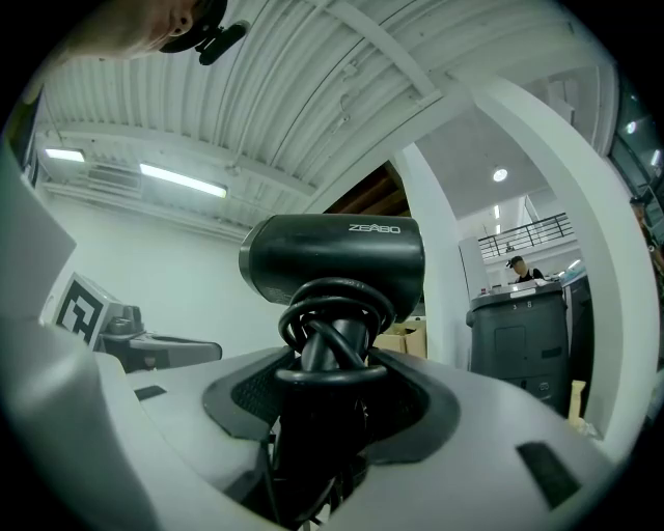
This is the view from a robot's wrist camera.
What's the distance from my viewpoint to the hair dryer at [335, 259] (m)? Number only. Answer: 0.09
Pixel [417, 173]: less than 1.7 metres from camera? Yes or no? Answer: Yes
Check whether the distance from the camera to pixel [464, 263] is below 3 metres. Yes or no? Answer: Yes
